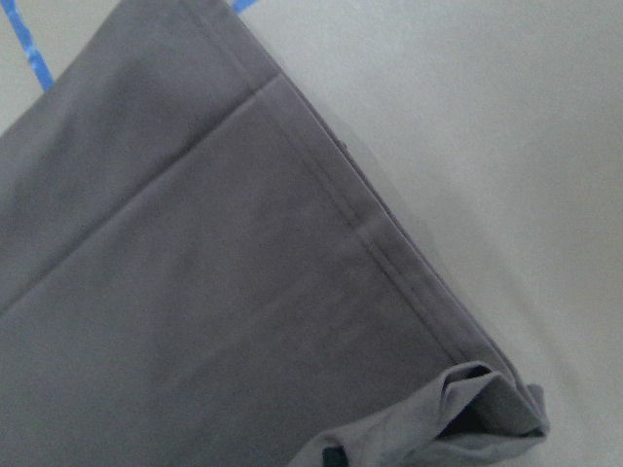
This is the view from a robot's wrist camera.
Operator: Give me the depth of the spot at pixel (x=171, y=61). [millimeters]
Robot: About 270 mm from the camera.
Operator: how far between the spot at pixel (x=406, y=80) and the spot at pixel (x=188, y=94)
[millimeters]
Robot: ~127 mm
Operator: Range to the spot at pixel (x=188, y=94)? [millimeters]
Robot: Roughly 266 mm.
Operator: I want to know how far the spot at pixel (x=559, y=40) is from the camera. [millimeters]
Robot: 237 mm.
